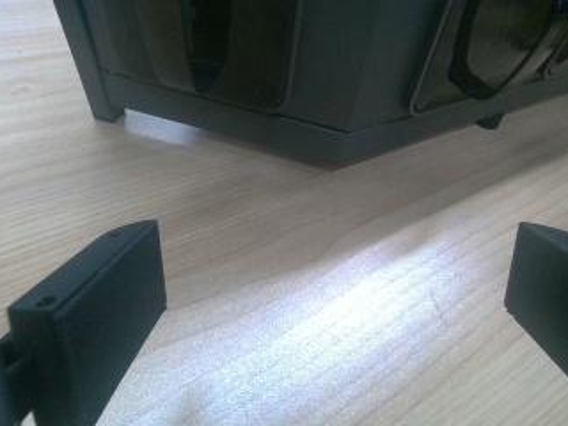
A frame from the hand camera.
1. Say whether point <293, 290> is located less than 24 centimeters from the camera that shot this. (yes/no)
Yes
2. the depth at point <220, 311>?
12.6 centimeters
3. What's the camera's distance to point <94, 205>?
15.3 centimeters
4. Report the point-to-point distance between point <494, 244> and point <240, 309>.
10.5 centimeters
